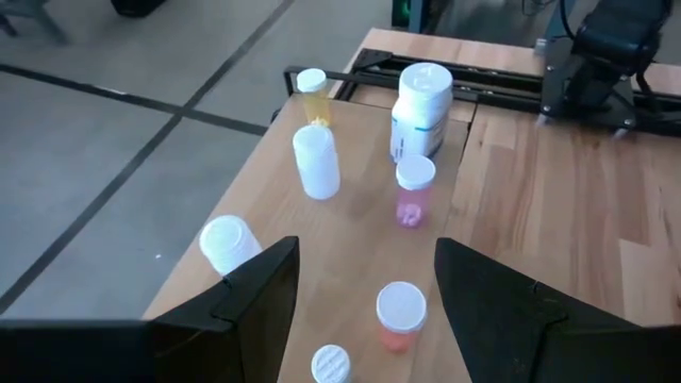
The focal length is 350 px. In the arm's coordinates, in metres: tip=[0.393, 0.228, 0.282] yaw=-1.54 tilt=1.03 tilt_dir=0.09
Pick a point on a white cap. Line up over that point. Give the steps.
White cap: at (401, 317)
Where the gripper would land: (382, 362)
Error right in the picture: about 0.011 m
Error up in the picture: about 0.009 m
Picture right, in the arm's axes = (cos(yaw), sin(yaw)) = (cos(-1.54), sin(-1.54)) = (0.031, -1.000)
Picture up, in the arm's axes = (-sin(yaw), cos(yaw)) = (1.000, 0.031)
Move = error right * picture right + error up * picture up = 0.011 * (0.031, -1.000) + 0.009 * (1.000, 0.031) = (0.009, -0.011) m
Target = tip + move = (0.393, 0.228) + (0.009, -0.011) = (0.402, 0.217) m
Length of the move = sqrt(0.009^2 + (-0.011)^2) = 0.014 m
Lined up already (within 0.02 m)? 0.014 < 0.02, so yes
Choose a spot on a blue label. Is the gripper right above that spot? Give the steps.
Blue label: at (416, 140)
Where the gripper would land: (382, 362)
Error right in the picture: about 0.040 m
Error up in the picture: about 0.156 m
Picture right, in the arm's axes = (cos(yaw), sin(yaw)) = (cos(-1.54), sin(-1.54)) = (0.031, -1.000)
Picture up, in the arm's axes = (-sin(yaw), cos(yaw)) = (1.000, 0.031)
Move = error right * picture right + error up * picture up = 0.040 * (0.031, -1.000) + 0.156 * (1.000, 0.031) = (0.157, -0.035) m
Target = tip + move = (0.393, 0.228) + (0.157, -0.035) = (0.550, 0.193) m
Length of the move = sqrt(0.157^2 + (-0.035)^2) = 0.161 m
Lined up (within 0.02 m)? 0.161 >= 0.02, so no
